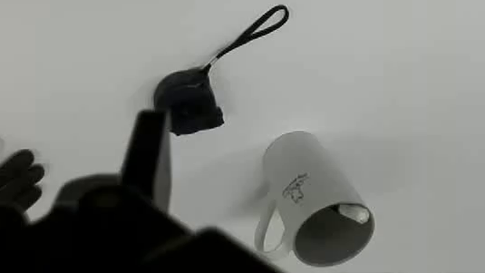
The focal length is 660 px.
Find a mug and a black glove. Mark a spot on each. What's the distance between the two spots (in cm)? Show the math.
Mug: at (326, 216), depth ≈ 68.5 cm
Black glove: at (8, 187), depth ≈ 66.9 cm
Difference in the image plane ≈ 32.4 cm
Depth difference = 68.5 - 66.9 = 1.6 cm
Straight-line distance = sqrt(difference in the image plane^2 + depth difference^2) = sqrt(32.4^2 + 1.6^2) = 32.4 cm
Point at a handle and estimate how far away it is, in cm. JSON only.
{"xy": [262, 229], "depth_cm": 70.6}
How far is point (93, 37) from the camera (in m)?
0.618
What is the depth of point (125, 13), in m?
0.614
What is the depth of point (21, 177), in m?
0.669
